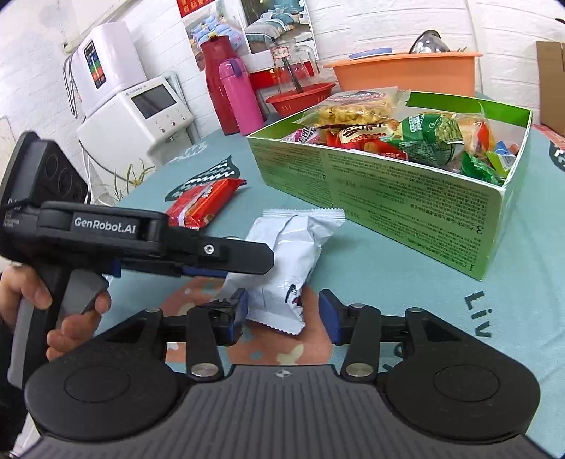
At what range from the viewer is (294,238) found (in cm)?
15.5

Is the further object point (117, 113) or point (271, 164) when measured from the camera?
point (117, 113)

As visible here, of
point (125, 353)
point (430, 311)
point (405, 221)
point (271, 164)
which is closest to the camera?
point (125, 353)

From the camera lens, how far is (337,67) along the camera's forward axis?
42.9cm

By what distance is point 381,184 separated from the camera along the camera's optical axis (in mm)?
170

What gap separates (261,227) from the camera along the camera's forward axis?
18.0cm

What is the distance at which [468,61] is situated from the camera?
310mm

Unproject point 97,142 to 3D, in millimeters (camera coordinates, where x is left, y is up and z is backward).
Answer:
(703, 328, -770)

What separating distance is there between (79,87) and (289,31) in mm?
798

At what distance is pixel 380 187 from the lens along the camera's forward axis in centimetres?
17.3

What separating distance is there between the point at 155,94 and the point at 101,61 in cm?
24.9

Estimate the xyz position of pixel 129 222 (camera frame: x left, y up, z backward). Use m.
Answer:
(0.071, 0.003, -0.105)

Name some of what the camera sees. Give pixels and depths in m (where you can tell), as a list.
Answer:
- pink bottle (238, 95): 0.559 m
- red basket (300, 97): 0.558 m
- red flask (217, 81)
- orange basin (406, 72): 0.370 m

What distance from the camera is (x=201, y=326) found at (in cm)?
7.6

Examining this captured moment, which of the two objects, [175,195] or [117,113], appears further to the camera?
[117,113]

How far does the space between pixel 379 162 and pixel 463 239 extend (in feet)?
0.241

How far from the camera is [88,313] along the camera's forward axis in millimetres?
129

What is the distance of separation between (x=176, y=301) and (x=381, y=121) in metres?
0.258
